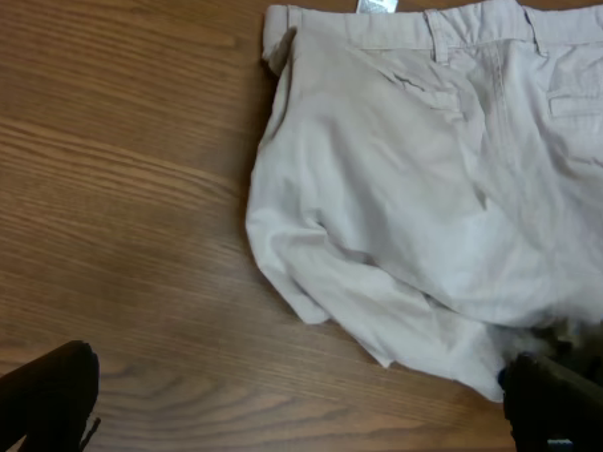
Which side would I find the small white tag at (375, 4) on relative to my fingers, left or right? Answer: right
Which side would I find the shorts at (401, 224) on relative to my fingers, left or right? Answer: right
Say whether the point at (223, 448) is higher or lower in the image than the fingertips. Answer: lower
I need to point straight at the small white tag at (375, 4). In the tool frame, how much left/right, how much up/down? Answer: right: 6.7 cm, up: 7.1 cm
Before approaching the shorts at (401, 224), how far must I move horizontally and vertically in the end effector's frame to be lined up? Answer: right: 7.1 cm, down: 7.2 cm
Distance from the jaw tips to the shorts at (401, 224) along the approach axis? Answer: about 20.8 cm
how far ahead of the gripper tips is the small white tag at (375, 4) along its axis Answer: about 38.5 cm
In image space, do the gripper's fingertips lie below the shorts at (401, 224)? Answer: yes
